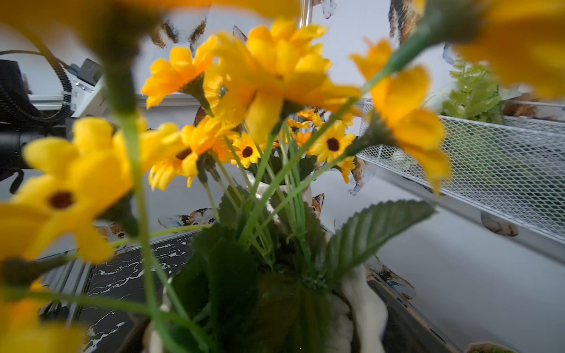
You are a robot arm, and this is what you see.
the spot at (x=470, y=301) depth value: 399 millimeters.
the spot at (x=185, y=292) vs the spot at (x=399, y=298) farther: The spot at (x=399, y=298).
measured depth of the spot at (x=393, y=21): 442 millimeters.
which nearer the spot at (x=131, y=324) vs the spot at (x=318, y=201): The spot at (x=131, y=324).
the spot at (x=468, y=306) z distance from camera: 403 millimeters.
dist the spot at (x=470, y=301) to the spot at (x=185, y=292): 574 millimeters.
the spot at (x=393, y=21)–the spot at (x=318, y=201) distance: 542 millimeters.
